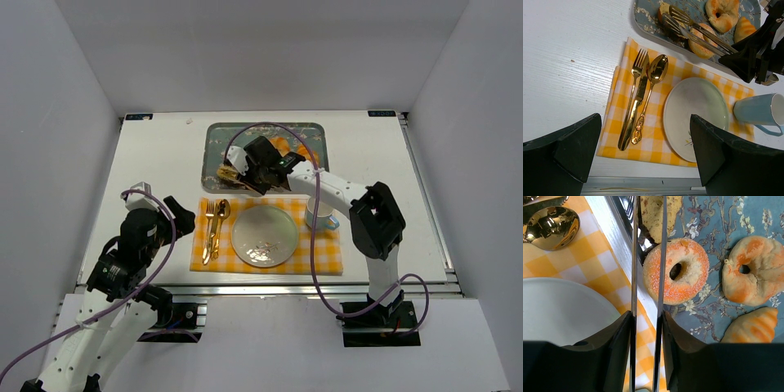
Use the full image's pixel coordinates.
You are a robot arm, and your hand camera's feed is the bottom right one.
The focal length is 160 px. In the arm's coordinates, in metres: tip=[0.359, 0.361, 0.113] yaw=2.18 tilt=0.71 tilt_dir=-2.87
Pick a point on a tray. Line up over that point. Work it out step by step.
Tray: at (714, 220)
Spot straight below the gripper: (633, 295)
Gap right in the picture: about 0.122 m
Gap up in the picture: about 0.107 m
Picture right, in the arm's axes = (cos(yaw), sin(yaw)) = (cos(2.18), sin(2.18)) = (-0.572, 0.820)
Picture up, in the arm's axes = (-sin(yaw), cos(yaw)) = (-0.820, -0.572)
Move = gap right * picture right + gap up * picture up = 0.122 * (-0.572, 0.820) + 0.107 * (-0.820, -0.572) = (-0.158, 0.039) m
Goal = tip + move = (0.359, 0.361) + (-0.158, 0.039) = (0.201, 0.400) m
Distance to move = sqrt((-0.158)^2 + 0.039^2) = 0.163 m
Lined up before moving (within 0.02 m)? 0.163 >= 0.02, so no
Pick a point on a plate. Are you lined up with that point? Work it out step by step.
Plate: at (563, 314)
Spot straight below the gripper: (633, 295)
Gap right in the picture: about -0.092 m
Gap up in the picture: about -0.021 m
Picture right, in the arm's axes = (cos(yaw), sin(yaw)) = (cos(2.18), sin(2.18)) = (-0.572, 0.820)
Picture up, in the arm's axes = (-sin(yaw), cos(yaw)) = (-0.820, -0.572)
Move = gap right * picture right + gap up * picture up = -0.092 * (-0.572, 0.820) + (-0.021) * (-0.820, -0.572) = (0.070, -0.063) m
Goal = tip + move = (0.359, 0.361) + (0.070, -0.063) = (0.429, 0.298) m
Distance to move = sqrt(0.070^2 + (-0.063)^2) = 0.094 m
Lined up (within 0.02 m)? 0.094 >= 0.02, so no
